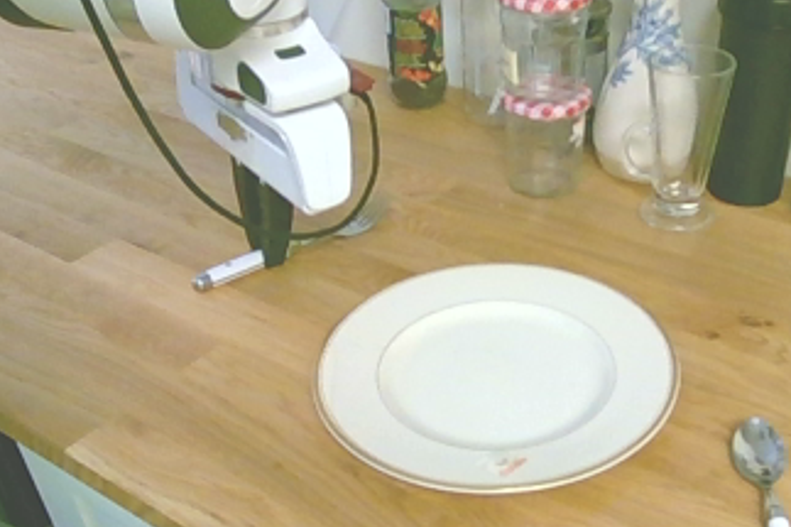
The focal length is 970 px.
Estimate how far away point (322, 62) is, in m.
0.669
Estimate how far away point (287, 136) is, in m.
0.660
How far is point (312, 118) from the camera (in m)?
0.667
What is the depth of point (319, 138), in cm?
67.1
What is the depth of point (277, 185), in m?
0.716
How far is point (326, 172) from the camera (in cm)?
68.5
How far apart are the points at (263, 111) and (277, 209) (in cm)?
11.3
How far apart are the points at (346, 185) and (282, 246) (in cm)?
12.5
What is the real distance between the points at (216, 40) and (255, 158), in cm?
15.4
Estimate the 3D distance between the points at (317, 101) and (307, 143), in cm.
2.9
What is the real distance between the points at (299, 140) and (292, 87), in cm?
3.6
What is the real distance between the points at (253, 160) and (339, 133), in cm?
9.0
